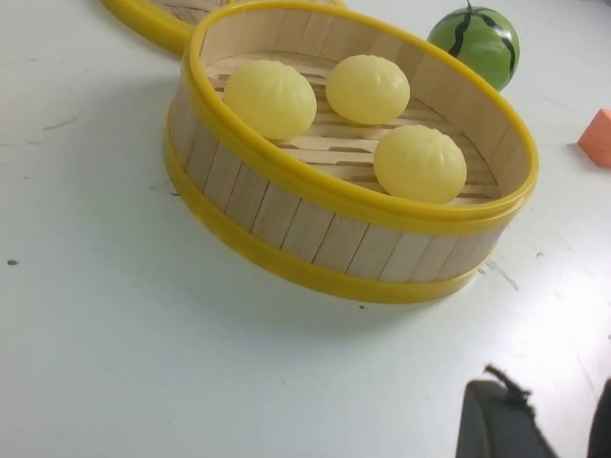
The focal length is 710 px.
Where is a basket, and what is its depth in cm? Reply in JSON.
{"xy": [288, 197], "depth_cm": 35.4}
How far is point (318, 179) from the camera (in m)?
0.344
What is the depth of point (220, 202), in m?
0.382
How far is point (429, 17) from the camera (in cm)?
77.2
